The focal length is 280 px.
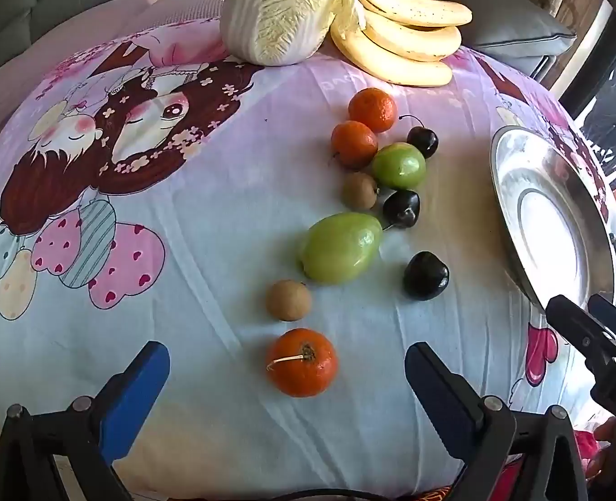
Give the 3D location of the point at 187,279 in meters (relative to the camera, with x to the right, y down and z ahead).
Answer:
(-0.075, 0.018, 0.161)

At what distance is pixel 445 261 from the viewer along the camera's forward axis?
18.1 cm

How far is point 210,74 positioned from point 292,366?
0.286 meters

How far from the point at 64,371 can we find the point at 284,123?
10.20 inches

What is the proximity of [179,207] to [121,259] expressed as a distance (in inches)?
2.20

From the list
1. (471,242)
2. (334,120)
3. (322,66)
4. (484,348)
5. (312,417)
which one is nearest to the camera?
(312,417)

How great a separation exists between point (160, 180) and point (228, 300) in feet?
0.362

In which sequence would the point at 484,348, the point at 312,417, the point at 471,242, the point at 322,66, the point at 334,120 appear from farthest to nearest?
the point at 322,66 → the point at 334,120 → the point at 471,242 → the point at 484,348 → the point at 312,417

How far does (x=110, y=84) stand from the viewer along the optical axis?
0.729 ft

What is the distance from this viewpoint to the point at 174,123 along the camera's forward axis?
0.211 metres

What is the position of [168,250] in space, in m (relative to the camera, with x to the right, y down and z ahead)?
(-0.091, -0.001, 0.166)

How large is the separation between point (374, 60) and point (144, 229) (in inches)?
10.71

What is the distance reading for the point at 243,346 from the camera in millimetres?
149

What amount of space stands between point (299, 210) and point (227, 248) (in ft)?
0.175

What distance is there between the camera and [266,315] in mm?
158

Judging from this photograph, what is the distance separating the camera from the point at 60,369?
0.125m

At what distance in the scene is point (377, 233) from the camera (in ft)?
0.522

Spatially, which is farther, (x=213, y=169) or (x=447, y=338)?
(x=213, y=169)

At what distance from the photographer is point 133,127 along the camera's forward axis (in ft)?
0.678

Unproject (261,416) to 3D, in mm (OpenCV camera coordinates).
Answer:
(-25, 93, 134)

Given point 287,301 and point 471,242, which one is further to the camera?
point 471,242

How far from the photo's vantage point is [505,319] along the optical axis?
0.546 feet

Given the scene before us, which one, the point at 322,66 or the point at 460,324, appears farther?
the point at 322,66
